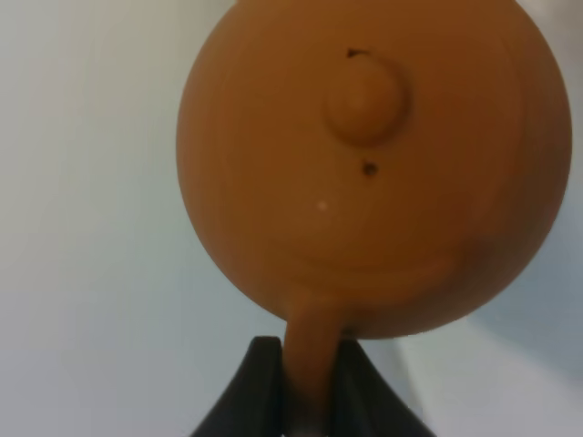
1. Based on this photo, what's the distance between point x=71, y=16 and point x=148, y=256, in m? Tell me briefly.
Going straight from point x=71, y=16 to point x=148, y=256 covers 0.117 m.
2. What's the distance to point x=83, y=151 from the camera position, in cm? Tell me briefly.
The estimated depth of point x=83, y=151 from the camera is 26.7 cm.
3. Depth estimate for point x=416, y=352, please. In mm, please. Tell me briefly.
Looking through the camera, point x=416, y=352 is about 293 mm away.
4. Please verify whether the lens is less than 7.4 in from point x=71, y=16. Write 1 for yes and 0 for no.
0
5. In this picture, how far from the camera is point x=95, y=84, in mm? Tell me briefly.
From the viewpoint of this photo, point x=95, y=84 is 262 mm away.
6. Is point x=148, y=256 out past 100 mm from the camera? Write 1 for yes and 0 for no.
1
